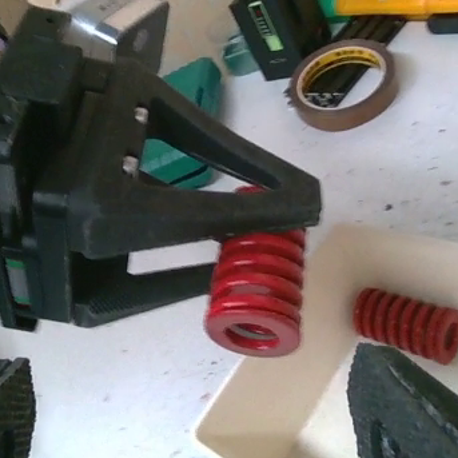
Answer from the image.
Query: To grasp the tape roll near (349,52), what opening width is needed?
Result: 4 inches
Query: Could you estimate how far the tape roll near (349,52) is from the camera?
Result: 20 inches
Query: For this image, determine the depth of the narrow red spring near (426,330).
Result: 11 inches
